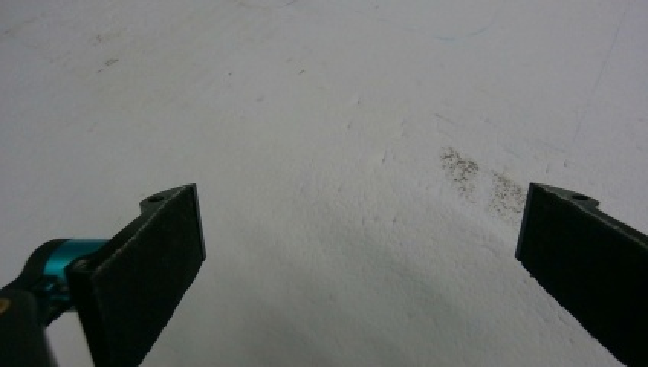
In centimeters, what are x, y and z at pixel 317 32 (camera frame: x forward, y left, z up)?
(22.6, 0.4, 10.2)

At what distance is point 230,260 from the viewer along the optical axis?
0.452 ft

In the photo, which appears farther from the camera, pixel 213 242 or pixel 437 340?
pixel 213 242

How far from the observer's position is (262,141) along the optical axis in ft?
0.568

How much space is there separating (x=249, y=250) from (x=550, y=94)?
7.21 inches

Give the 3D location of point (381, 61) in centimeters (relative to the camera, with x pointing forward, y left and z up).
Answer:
(20.6, -3.6, 7.5)

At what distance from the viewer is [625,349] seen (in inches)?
2.61

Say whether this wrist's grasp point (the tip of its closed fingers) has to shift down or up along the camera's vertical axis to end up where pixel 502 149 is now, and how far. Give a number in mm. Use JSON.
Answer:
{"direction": "up", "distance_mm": 24}

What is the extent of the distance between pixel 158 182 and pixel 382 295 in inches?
4.61

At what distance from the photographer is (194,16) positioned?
24.3 cm

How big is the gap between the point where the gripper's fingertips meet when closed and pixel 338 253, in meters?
0.034

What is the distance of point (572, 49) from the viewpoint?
0.206 metres

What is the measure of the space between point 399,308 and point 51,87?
0.779ft

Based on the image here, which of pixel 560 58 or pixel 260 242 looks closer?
pixel 260 242

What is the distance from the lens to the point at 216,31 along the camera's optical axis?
232mm

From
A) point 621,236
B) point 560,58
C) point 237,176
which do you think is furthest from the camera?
point 560,58

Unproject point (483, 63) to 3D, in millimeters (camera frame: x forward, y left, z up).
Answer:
(202, -98, 73)

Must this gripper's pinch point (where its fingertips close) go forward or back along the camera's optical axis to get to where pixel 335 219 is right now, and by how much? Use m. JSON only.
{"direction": "forward", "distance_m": 0.034}

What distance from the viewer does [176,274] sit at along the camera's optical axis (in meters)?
0.082

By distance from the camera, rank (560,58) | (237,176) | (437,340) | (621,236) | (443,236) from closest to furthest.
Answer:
(621,236), (437,340), (443,236), (237,176), (560,58)

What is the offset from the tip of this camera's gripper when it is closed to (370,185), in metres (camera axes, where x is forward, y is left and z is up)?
(0.043, -0.013, 0.005)

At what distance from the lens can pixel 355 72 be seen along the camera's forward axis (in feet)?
0.661

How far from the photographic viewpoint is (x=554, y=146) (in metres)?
0.165

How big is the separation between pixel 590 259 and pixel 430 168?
0.091 m

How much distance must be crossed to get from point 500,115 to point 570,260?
0.392ft

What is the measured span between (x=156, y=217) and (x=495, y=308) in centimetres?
12.0

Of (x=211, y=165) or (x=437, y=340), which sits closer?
(x=437, y=340)
